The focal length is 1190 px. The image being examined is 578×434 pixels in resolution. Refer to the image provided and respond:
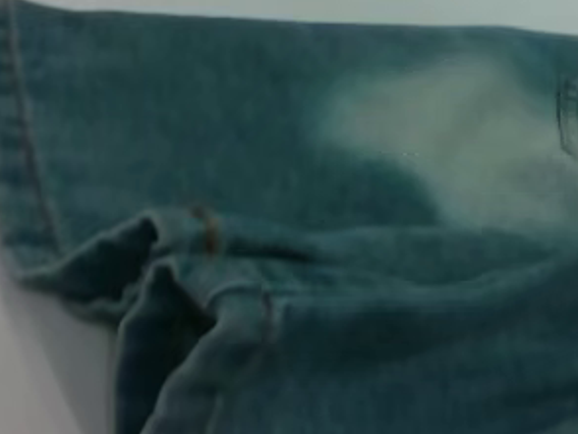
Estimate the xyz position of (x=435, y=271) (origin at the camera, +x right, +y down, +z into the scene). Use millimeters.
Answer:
(40, 15, 330)

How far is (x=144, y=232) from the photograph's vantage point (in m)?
0.262

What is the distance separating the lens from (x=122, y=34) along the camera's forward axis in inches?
15.76

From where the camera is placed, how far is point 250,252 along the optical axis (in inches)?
10.70

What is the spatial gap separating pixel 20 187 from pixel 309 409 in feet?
0.336

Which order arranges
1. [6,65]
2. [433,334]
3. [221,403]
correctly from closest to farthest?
[221,403]
[433,334]
[6,65]

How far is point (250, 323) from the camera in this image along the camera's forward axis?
254 millimetres

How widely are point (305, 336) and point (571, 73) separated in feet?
0.923

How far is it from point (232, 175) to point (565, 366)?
113 mm

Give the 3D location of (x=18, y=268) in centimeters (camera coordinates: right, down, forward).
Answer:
(-6.6, 1.2, 30.0)

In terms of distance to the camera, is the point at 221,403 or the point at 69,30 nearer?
the point at 221,403

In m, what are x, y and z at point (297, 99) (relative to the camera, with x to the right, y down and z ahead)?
(0.003, -0.041, 0.413)

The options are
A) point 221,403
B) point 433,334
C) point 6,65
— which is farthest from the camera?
point 6,65

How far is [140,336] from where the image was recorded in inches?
10.31

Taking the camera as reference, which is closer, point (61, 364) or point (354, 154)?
point (61, 364)

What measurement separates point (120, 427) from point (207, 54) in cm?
17.8

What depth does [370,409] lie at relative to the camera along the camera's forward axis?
0.289 metres

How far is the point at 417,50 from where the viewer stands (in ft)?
1.556

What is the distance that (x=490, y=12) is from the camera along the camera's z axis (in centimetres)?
55.3

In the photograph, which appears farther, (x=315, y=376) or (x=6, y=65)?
(x=6, y=65)

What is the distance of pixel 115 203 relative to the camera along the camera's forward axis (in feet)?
1.094

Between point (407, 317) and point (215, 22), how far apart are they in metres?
0.169
